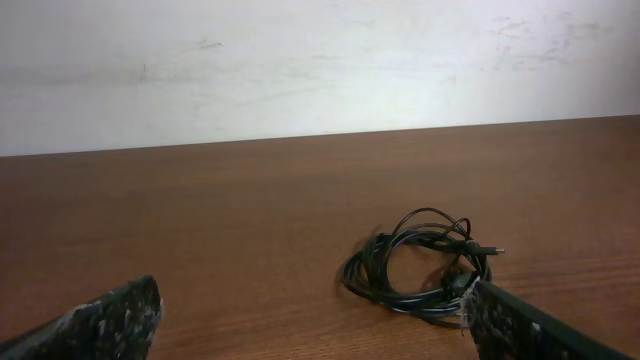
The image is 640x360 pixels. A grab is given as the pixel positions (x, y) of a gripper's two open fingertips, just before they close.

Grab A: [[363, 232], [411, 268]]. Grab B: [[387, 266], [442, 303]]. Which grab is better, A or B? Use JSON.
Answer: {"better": "A", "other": "too_narrow"}

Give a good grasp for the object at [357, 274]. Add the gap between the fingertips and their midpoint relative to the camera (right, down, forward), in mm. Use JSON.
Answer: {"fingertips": [[427, 270], [484, 297]], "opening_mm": 56, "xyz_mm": [130, 99, 314]}

